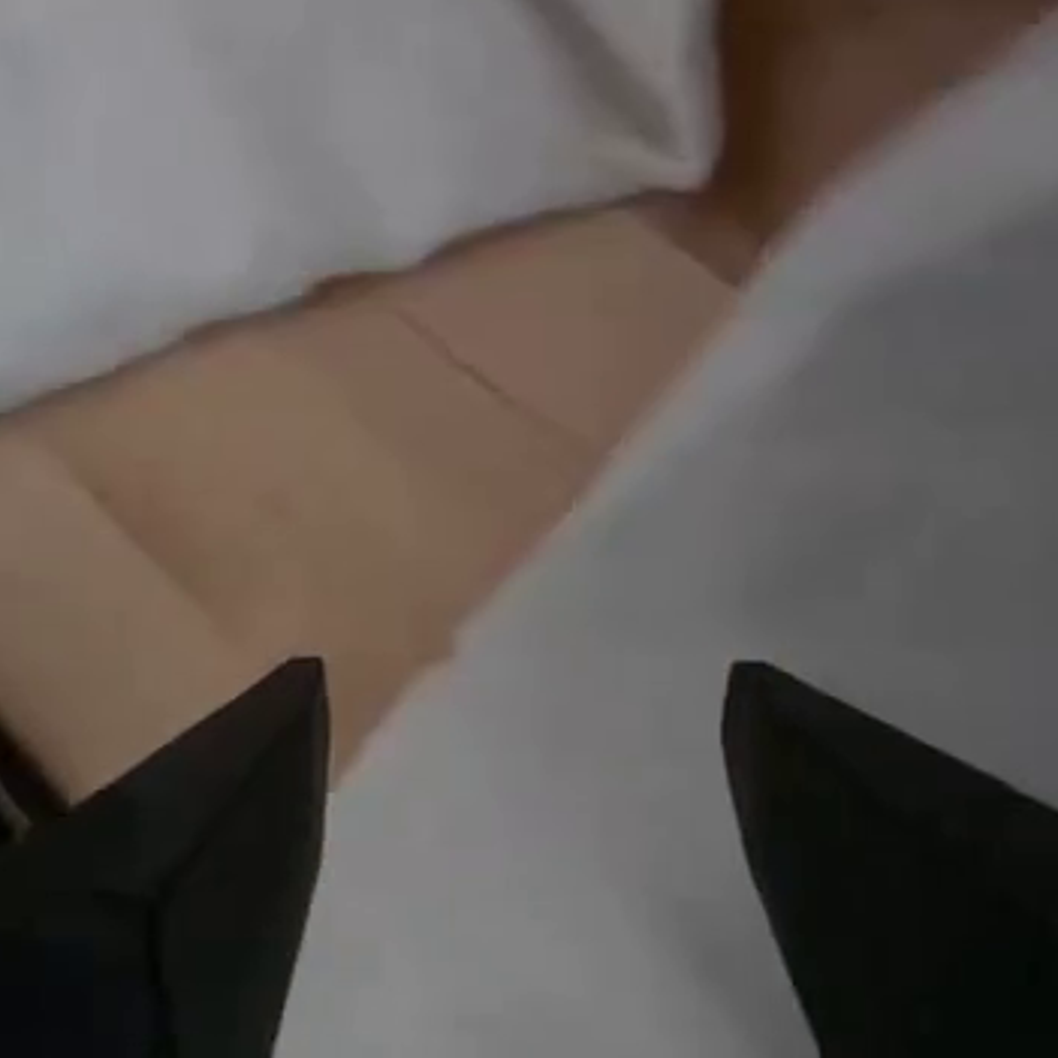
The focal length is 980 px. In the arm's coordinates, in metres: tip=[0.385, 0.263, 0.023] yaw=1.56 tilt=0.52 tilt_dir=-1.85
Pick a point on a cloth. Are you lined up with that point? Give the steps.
Cloth: pixel (1035, 426)
Going straight down, the gripper lands at: (605, 619)
Gap right in the image ≈ 0.047 m
Gap up in the image ≈ 0.030 m
Image right, in the arm's axes = (cos(yaw), sin(yaw)) = (cos(1.56), sin(1.56)) = (0.011, 1.000)
Image up, in the arm's axes = (-sin(yaw), cos(yaw)) = (-1.000, 0.011)
Move = gap right × image right + gap up × image up = 0.047 × (0.011, 1.000) + 0.030 × (-1.000, 0.011) = (-0.029, 0.047) m
Target = tip + move = (0.385, 0.263) + (-0.029, 0.047) = (0.356, 0.310) m
Length of the move = √((-0.029)² + 0.047²) = 0.055 m
Lined up (within 0.02 m)? 0.055 ≥ 0.02, so no
